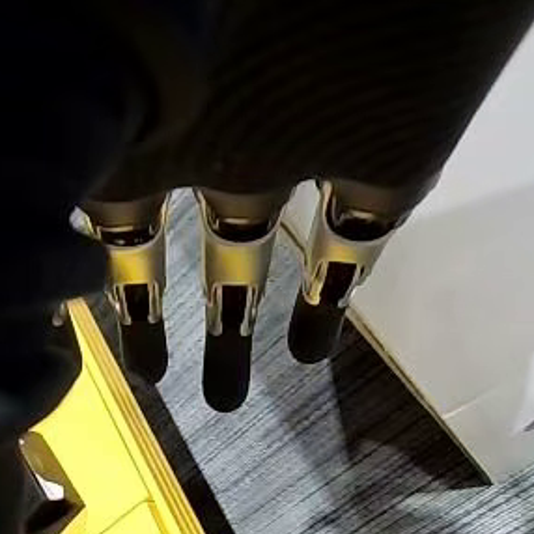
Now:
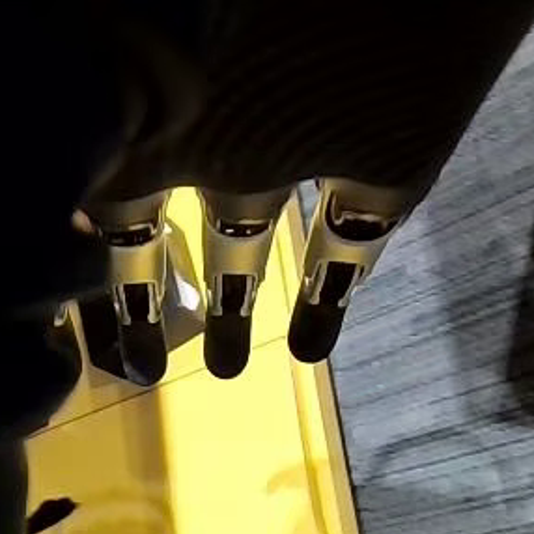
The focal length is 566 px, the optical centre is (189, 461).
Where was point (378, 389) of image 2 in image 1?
[258, 500]
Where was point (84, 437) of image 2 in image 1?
out of view
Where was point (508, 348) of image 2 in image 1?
[347, 437]
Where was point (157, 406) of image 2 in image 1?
out of view
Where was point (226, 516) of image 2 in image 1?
out of view
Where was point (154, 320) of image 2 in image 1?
on the gripper
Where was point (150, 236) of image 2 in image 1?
on the gripper
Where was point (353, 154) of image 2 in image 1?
on the gripper
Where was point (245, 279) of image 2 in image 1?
on the gripper
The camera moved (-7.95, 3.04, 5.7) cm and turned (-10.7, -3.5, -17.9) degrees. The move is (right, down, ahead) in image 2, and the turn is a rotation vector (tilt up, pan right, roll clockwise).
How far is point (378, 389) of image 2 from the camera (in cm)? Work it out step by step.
In image 1: (258, 500)
Lens distortion: small
Corrected for the turn = (258, 500) rotated by (10.7, 3.5, 17.9) degrees = (294, 421)
Parallax in x = 294 − 378 = -84 px
Pixels from centre = 294 − 189 = 105 px
Depth = (focal length × move right − pixels from centre × move ahead) / parallax = (566 × (-7.95) − 105 × 5.7) / (-84) = (-4499.7 − 598.5) / (-84) = -5098.2 / (-84) = 60.7 cm
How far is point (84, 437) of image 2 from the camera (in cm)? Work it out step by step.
In image 1: out of view, so can't triangulate
Depth ≈ 53.7 cm
